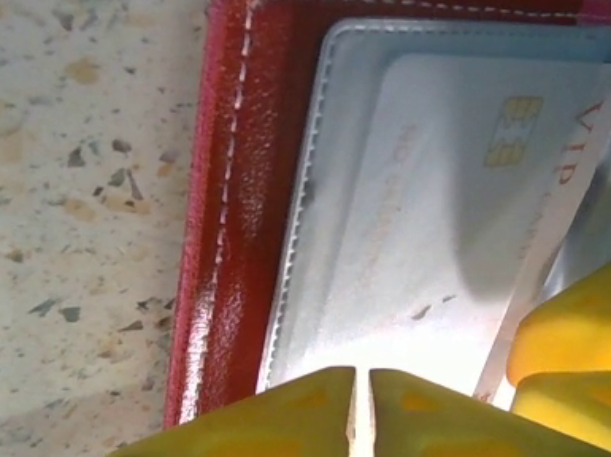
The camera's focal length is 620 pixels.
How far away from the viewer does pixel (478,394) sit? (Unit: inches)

5.1 in

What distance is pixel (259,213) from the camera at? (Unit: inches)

2.9 in

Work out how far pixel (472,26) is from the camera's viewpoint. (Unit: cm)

7.4 cm

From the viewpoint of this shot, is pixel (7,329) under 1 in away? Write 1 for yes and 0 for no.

0

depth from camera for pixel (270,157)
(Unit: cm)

7.0 cm

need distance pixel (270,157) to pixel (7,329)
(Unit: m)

0.037 m

